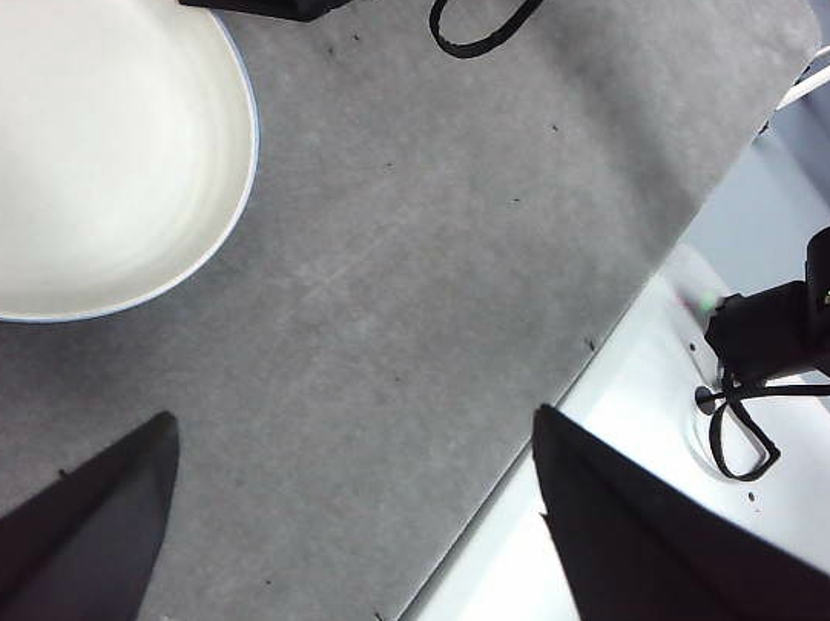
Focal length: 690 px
**Is the white plate near 25,108 leftwards compared to the claw? Return a boolean.**
true

**How far in front of the end effector tip, along its axis, is the white plate near 25,108? (in cm)**
about 19.6 centimetres

